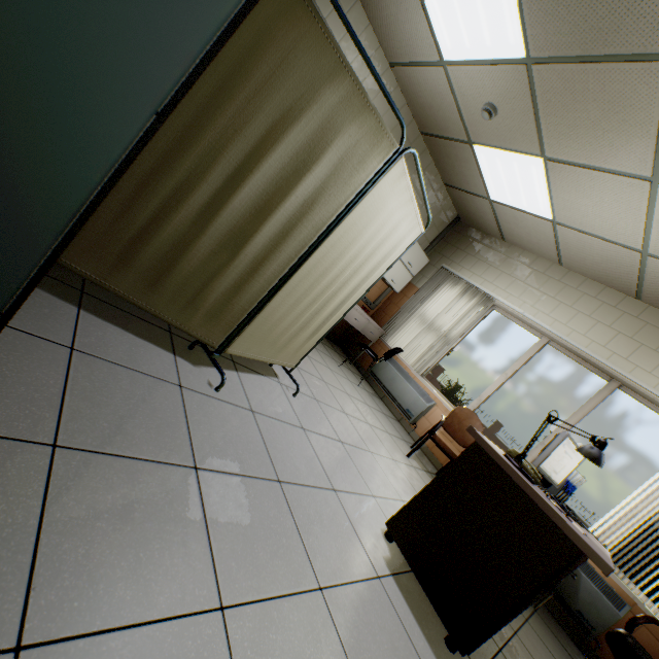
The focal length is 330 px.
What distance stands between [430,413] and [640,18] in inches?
171

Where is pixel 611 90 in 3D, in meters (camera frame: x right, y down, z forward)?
(2.04, -1.73, 2.39)

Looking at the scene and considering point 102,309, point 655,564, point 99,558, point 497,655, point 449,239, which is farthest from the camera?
point 449,239

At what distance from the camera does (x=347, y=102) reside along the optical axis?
1.57 m

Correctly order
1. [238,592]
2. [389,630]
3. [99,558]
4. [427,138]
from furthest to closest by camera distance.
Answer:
1. [427,138]
2. [389,630]
3. [238,592]
4. [99,558]

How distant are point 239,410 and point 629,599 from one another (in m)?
4.10

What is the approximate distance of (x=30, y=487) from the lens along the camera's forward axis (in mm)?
873

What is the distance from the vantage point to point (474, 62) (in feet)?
10.2

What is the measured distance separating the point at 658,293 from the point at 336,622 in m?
4.64

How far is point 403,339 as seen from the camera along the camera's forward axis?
18.7 ft

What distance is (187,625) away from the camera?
2.94ft

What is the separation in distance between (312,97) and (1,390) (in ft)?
5.35

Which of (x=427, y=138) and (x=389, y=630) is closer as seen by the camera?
(x=389, y=630)

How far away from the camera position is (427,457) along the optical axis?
4.69m

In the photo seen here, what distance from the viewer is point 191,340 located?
2174mm

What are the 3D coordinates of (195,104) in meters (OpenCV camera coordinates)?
(-0.56, -0.93, 1.37)

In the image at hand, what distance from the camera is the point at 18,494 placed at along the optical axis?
84cm

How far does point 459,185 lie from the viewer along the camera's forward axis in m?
5.12

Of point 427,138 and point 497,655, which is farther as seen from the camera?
point 427,138

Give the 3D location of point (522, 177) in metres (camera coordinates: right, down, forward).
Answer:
(2.26, -1.78, 3.87)

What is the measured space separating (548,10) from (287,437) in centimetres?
342

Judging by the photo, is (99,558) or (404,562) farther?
(404,562)

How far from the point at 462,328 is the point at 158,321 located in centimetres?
445
